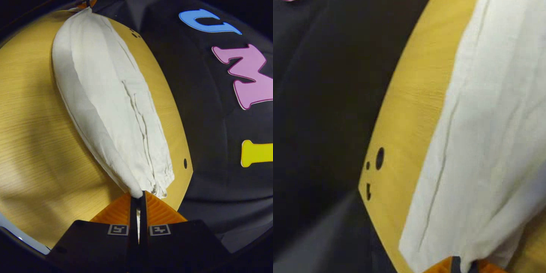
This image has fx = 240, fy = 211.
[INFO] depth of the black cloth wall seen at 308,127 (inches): 21.0
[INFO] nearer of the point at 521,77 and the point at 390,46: point at 521,77
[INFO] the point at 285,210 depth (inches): 21.3
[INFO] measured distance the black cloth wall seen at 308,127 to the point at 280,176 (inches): 5.9
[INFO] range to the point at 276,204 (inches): 20.4
